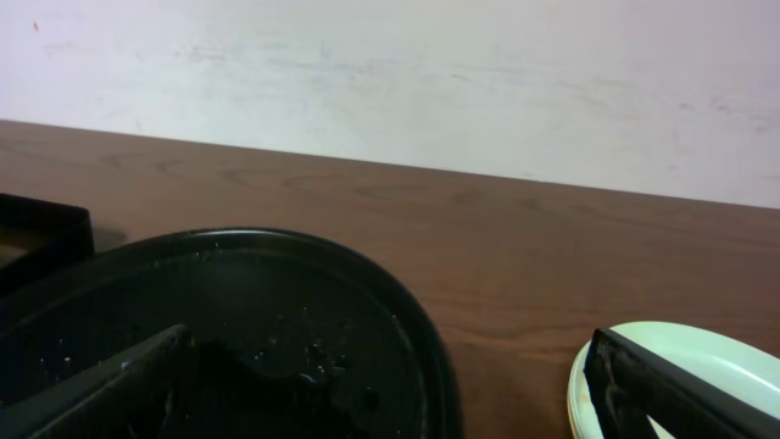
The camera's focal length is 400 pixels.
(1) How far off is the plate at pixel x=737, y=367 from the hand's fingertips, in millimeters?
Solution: 319 millimeters, roughly.
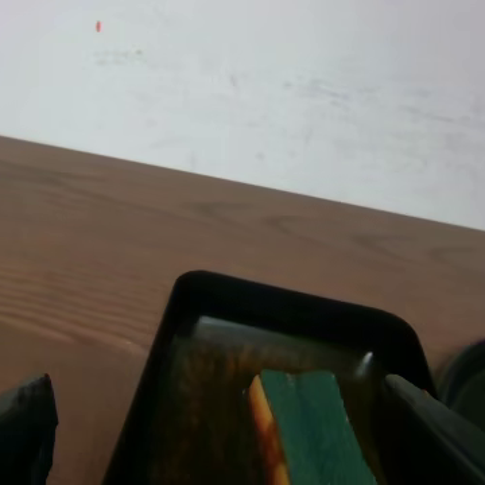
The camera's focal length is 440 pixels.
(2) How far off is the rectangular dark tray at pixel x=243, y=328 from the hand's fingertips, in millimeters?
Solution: 258 millimeters, roughly.
